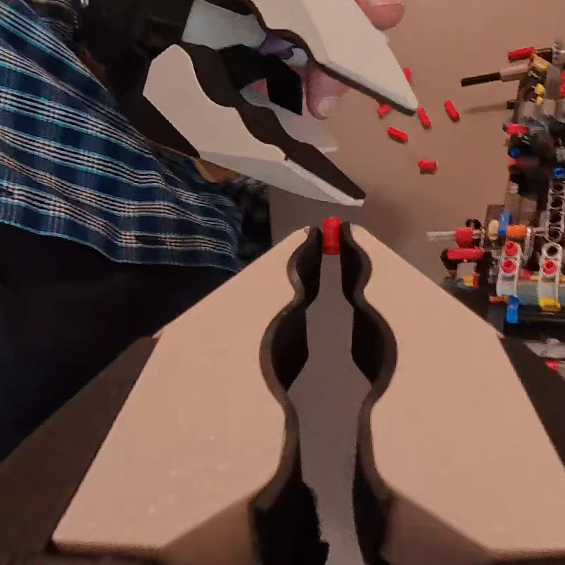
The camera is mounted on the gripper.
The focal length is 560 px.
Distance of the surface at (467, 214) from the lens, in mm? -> 293 mm
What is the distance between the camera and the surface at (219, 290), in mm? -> 107 mm
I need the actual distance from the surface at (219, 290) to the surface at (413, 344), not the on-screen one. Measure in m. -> 0.038 m
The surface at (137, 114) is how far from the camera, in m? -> 0.223 m
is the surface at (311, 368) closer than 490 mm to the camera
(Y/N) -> Y
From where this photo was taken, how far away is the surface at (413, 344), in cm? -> 9.1 cm
